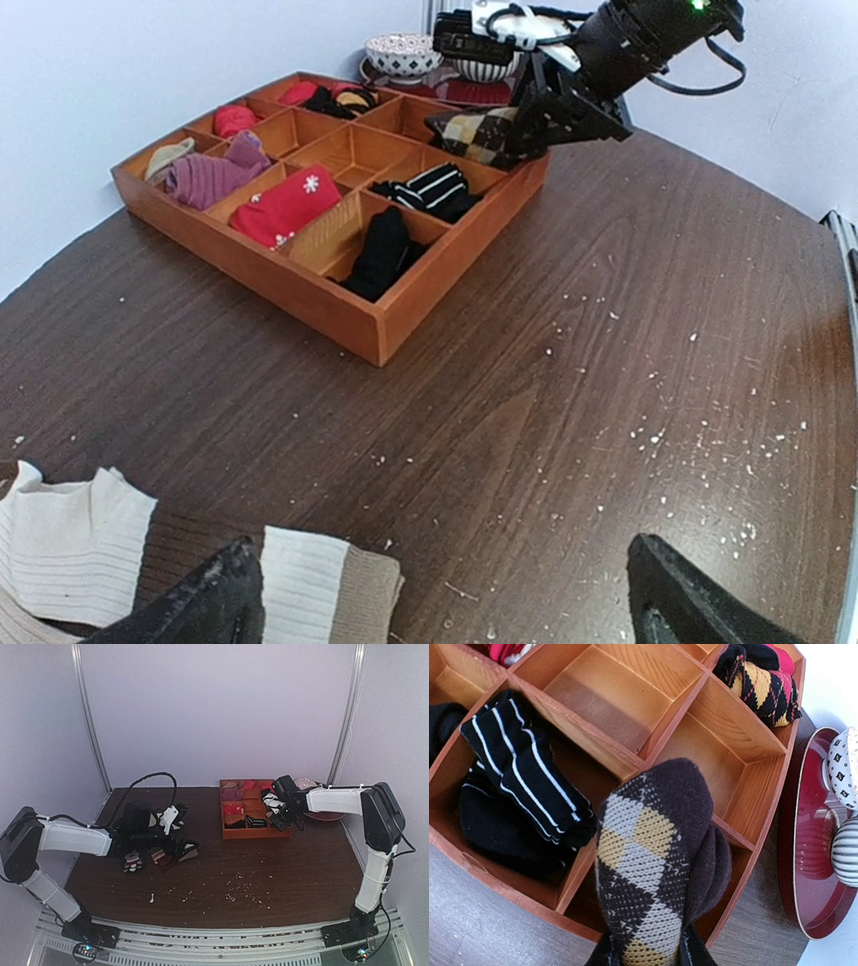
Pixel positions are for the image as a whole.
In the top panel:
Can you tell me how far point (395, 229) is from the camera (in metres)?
0.296

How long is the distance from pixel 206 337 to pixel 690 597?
307mm

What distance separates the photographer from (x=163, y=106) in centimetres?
38.2

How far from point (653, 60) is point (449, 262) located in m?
0.194

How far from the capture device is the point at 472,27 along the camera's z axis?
23.7 cm

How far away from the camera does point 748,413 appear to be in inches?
10.67

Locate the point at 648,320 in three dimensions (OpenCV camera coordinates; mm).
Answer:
(157, -10, 318)

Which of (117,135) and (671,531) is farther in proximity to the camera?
(117,135)

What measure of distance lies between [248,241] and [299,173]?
0.224ft

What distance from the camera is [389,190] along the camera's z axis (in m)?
0.313

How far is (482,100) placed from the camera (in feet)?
1.813

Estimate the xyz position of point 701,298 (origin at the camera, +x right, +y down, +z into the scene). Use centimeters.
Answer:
(22.2, -3.1, 34.1)

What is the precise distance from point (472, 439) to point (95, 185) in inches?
17.50

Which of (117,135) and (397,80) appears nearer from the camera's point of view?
(117,135)

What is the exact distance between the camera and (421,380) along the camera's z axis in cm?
27.5

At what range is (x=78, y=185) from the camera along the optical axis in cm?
33.8

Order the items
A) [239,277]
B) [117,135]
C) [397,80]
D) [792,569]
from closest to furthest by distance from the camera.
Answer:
[792,569] < [239,277] < [117,135] < [397,80]

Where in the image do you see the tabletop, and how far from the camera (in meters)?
(605, 402), 0.272 meters
